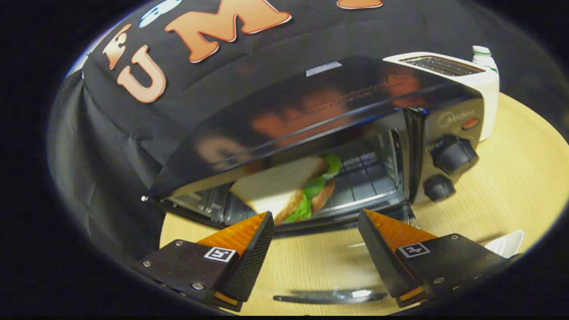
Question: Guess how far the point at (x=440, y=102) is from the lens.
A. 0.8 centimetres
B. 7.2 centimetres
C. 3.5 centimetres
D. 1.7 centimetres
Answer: B

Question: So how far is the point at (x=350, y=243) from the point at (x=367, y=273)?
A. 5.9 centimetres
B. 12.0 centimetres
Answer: A

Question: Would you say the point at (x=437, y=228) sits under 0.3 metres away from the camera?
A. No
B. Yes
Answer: B

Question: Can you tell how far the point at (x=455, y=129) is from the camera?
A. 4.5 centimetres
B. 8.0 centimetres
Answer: B

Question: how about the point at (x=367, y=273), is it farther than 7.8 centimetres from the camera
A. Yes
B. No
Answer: A

